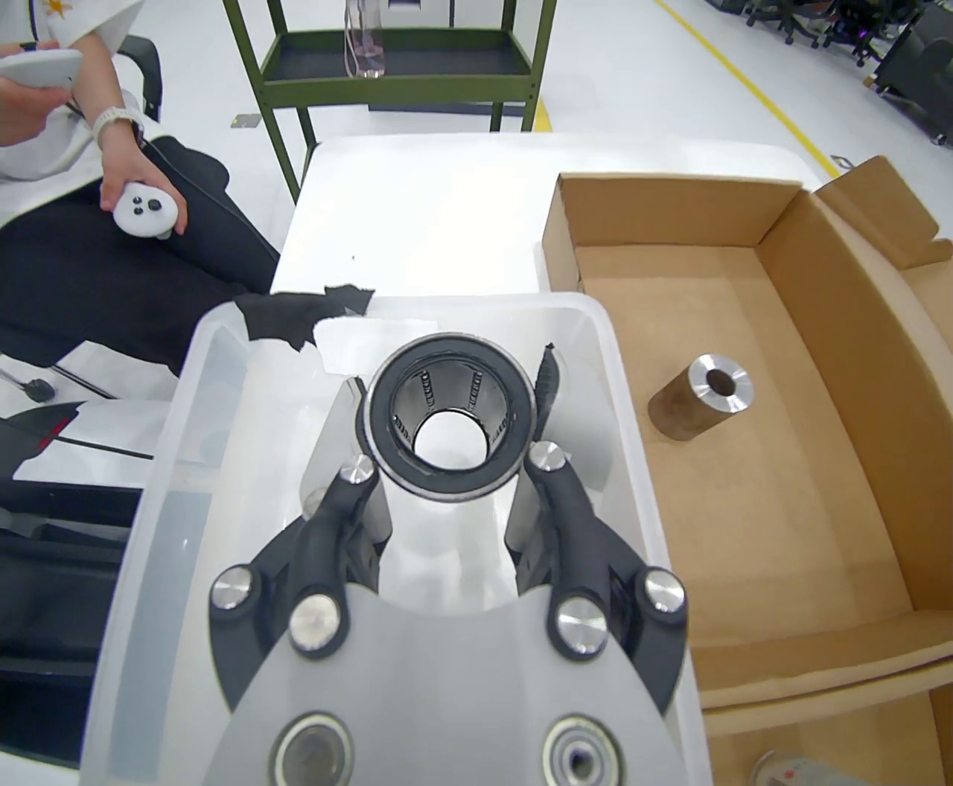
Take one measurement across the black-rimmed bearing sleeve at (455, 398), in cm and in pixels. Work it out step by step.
Actual size ≈ 5.0 cm
Opposite edges: (416, 495), (480, 338)
Size in the image = √((480 - 416)² + (495 - 338)²) = 170 px
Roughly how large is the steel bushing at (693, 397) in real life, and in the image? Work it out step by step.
Actual size ≈ 6.2 cm
Opposite edges: (651, 421), (745, 370)
Size in the image = √((745 - 651)² + (421 - 370)²) = 107 px
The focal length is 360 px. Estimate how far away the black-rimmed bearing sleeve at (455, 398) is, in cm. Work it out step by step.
Depth = focal length × actual size / size in the image = 360 × 5.0 / 170 = 10.6 cm
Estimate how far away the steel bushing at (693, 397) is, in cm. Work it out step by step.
Depth = focal length × actual size / size in the image = 360 × 6.2 / 107 = 20.9 cm
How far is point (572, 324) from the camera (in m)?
0.178
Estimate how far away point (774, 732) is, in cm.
15.9
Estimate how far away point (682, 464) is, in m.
0.227
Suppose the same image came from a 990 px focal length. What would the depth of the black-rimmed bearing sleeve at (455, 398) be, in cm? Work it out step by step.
Depth = focal length × actual size / size in the image = 990 × 5.0 / 170 = 29.1 cm
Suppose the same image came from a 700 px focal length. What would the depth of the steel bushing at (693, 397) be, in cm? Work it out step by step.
Depth = focal length × actual size / size in the image = 700 × 6.2 / 107 = 40.6 cm
